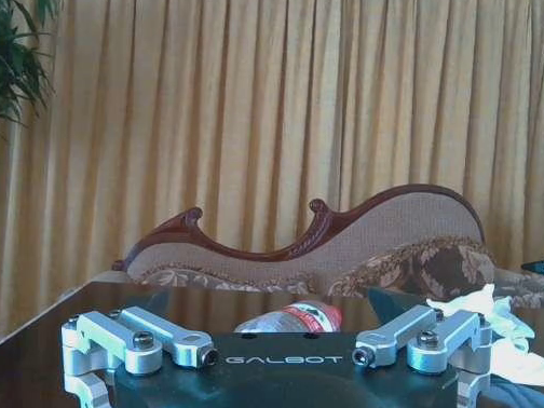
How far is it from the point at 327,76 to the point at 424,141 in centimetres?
72.3

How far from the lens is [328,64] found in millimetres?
2478

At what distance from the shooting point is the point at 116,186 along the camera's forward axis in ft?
7.875

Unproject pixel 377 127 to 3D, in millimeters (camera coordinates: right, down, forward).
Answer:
(640, -465, 2618)

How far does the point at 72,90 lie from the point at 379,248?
1866 mm

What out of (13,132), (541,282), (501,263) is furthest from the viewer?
(501,263)

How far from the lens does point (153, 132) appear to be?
7.905 ft

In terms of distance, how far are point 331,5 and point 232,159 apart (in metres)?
1.070

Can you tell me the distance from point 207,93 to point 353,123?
881 mm

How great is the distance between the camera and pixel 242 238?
2.487 meters

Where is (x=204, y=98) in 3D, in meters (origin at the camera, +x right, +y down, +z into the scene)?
(-0.391, -0.610, 2.434)

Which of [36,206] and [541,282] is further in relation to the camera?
[36,206]

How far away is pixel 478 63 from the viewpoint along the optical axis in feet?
8.730

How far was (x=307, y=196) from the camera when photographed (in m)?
2.494

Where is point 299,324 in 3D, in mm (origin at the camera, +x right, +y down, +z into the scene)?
(26, 114, 404)

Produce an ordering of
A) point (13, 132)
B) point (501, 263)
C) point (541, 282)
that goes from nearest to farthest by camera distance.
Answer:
1. point (541, 282)
2. point (13, 132)
3. point (501, 263)

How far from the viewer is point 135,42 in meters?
2.375

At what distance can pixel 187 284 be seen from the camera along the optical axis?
1.611 m

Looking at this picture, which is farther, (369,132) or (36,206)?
(369,132)

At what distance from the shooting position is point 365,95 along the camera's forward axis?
2564 millimetres

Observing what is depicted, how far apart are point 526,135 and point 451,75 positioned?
23.34 inches

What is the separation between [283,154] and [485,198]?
1.294m
